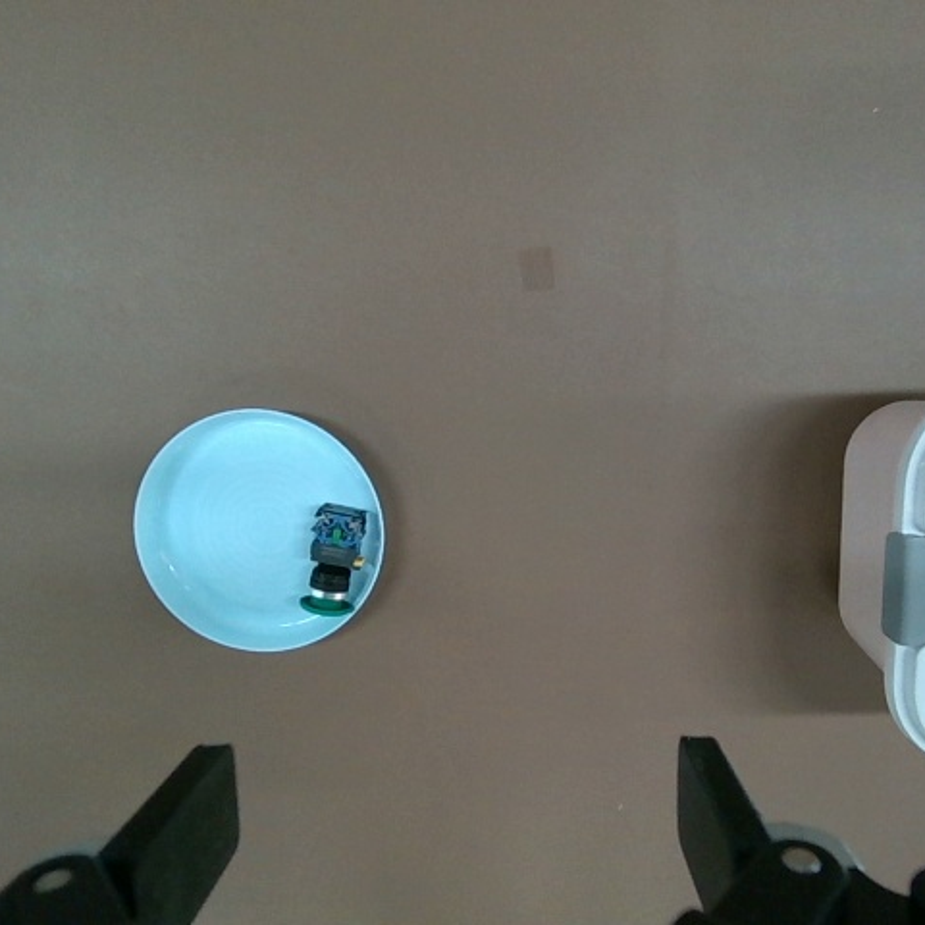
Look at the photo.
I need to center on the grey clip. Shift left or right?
Right, as far as I can tell.

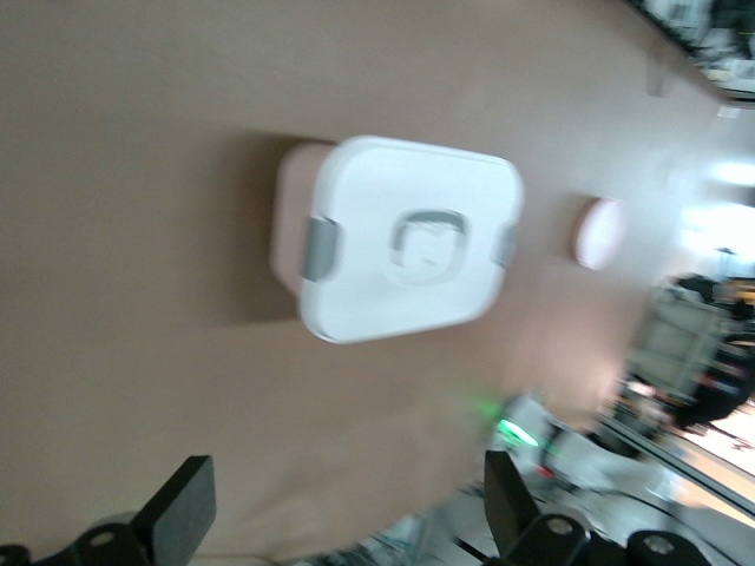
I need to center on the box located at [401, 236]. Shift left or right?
Right, as far as I can tell.

